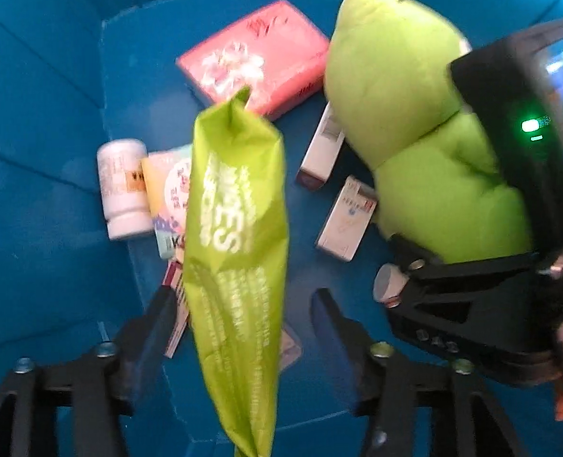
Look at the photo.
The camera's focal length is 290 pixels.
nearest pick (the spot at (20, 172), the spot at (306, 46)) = spot at (20, 172)
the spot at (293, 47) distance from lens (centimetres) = 20.9
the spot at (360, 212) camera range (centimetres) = 21.7
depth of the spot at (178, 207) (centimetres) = 21.1
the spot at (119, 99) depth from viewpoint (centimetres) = 24.1
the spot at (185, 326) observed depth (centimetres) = 24.3
